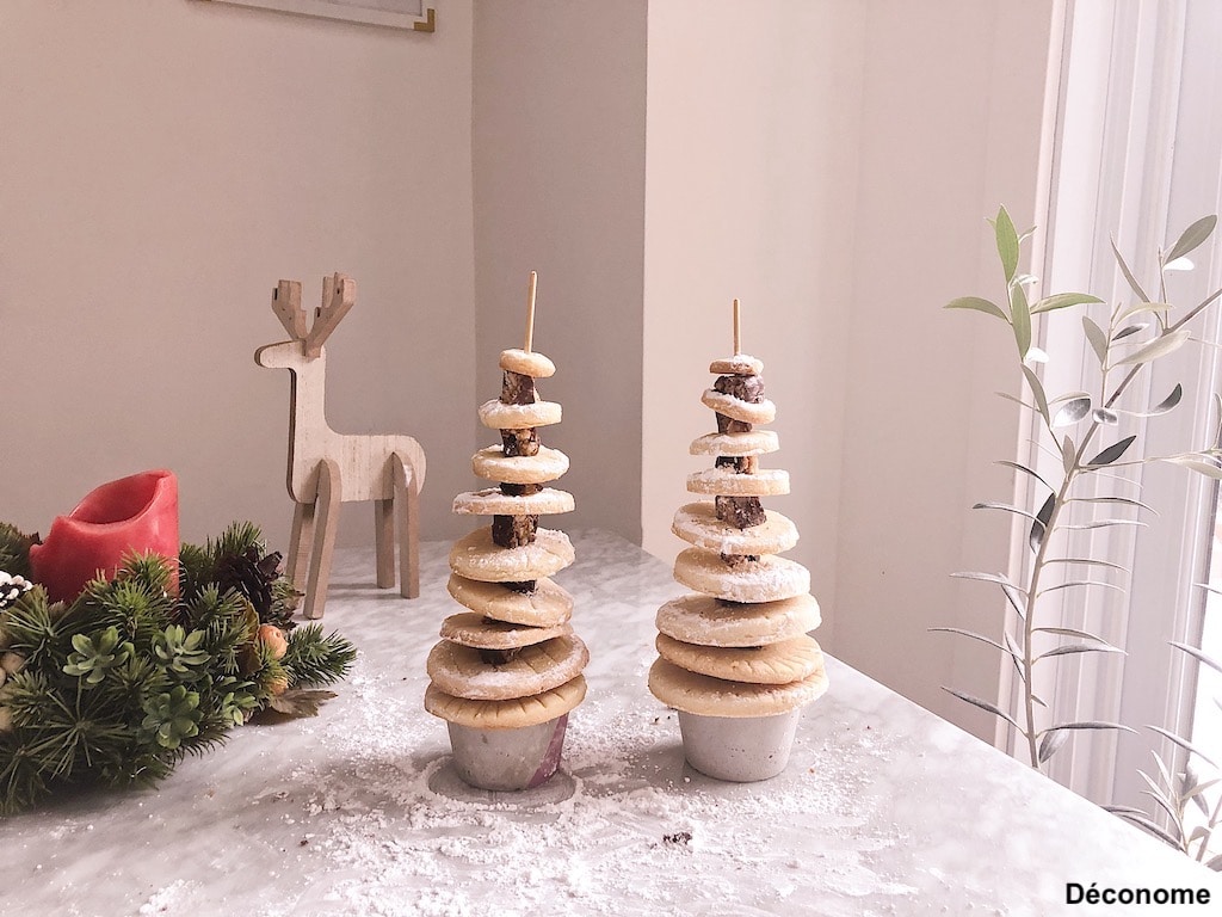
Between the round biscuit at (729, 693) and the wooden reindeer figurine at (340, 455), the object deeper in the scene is the wooden reindeer figurine.
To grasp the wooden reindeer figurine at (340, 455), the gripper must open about 88 mm.
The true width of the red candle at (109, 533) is 80 mm.
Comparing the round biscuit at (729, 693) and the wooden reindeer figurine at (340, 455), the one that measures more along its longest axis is the wooden reindeer figurine.
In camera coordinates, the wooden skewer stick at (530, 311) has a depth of 624 mm.
